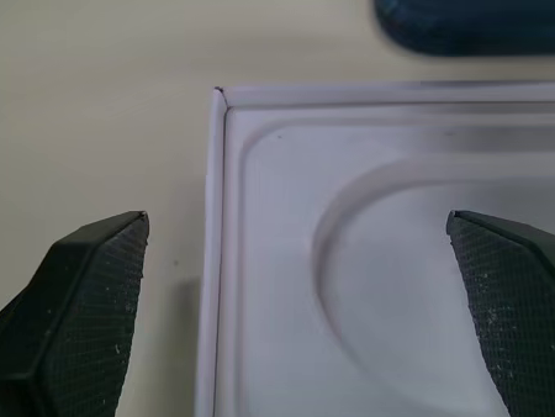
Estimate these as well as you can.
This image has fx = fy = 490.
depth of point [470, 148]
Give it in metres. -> 0.132
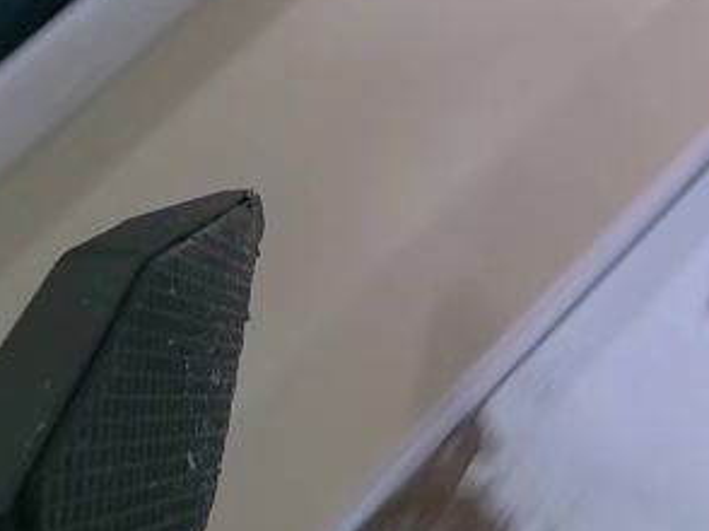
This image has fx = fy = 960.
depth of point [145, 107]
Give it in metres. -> 0.178
